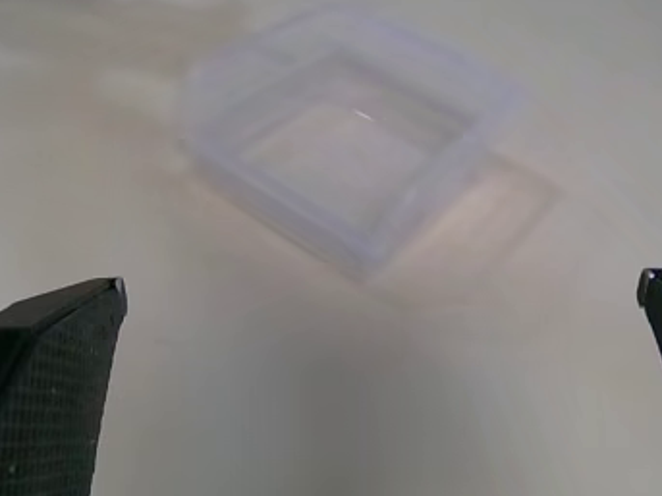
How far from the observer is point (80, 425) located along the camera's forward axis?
0.283 ft

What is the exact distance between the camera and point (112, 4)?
371mm

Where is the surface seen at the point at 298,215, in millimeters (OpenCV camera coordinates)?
(-12, -12, 282)

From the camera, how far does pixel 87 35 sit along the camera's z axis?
0.35 metres

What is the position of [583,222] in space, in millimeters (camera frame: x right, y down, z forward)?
(107, -11, 321)

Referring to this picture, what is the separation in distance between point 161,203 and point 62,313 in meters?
0.20

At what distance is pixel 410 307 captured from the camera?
269 millimetres

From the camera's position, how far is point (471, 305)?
0.899 feet

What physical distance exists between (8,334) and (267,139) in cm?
24.9

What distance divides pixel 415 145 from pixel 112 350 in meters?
0.25

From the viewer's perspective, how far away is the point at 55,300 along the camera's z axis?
0.09 metres

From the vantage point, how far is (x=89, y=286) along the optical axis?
9.7 cm

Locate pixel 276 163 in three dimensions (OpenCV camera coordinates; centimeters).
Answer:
(-2.2, -3.5, 30.8)

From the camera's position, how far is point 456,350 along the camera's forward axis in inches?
10.12

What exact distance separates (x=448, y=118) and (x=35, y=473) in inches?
11.86

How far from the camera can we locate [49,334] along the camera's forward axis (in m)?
0.08
